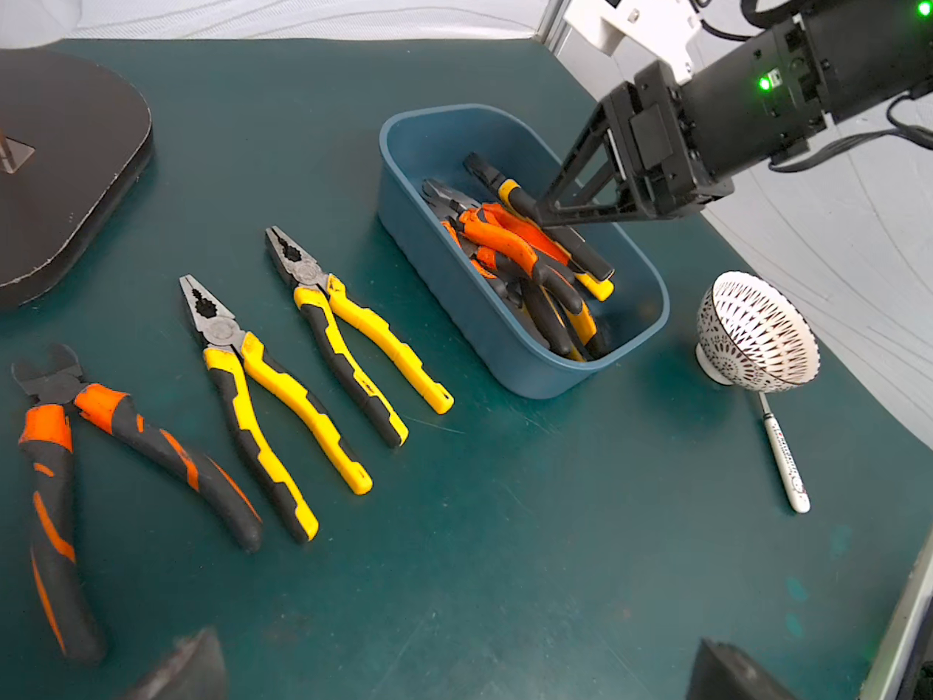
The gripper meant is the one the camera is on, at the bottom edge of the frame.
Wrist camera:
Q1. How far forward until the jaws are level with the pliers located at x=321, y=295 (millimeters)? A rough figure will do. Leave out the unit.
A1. 266

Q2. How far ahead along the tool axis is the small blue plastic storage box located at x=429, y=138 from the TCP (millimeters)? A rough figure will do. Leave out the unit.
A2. 401

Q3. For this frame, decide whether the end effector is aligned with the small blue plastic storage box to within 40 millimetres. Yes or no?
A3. no

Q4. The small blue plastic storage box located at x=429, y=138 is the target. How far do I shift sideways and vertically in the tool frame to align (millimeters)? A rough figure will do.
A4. left 23, up 76

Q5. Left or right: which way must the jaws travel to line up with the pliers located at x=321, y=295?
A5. left

